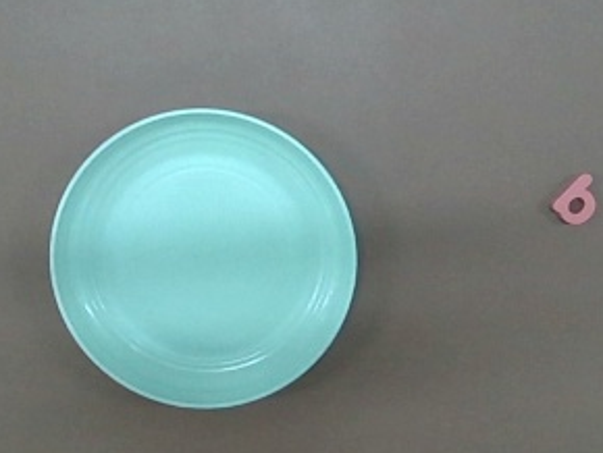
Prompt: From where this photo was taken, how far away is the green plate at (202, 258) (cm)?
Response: ~54.2 cm

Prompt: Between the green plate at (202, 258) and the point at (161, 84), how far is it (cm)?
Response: ~11.9 cm

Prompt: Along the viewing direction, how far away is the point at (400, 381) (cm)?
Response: ~56.5 cm

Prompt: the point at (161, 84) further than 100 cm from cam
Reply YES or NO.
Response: NO

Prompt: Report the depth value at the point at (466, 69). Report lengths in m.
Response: ~0.532 m

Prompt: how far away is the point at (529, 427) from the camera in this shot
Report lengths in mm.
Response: ~574 mm

